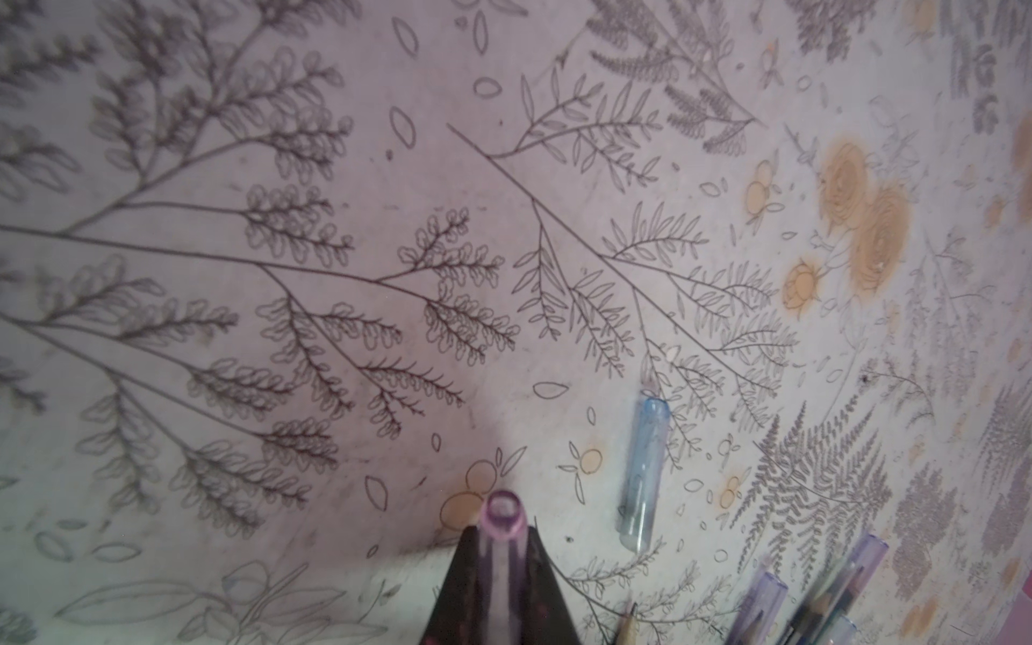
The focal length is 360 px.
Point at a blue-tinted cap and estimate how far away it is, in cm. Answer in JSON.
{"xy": [641, 470], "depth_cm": 11.4}
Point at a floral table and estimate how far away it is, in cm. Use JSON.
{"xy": [280, 167], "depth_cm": 6.4}
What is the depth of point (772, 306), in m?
0.13
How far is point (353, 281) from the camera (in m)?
0.07
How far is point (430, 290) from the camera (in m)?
0.08
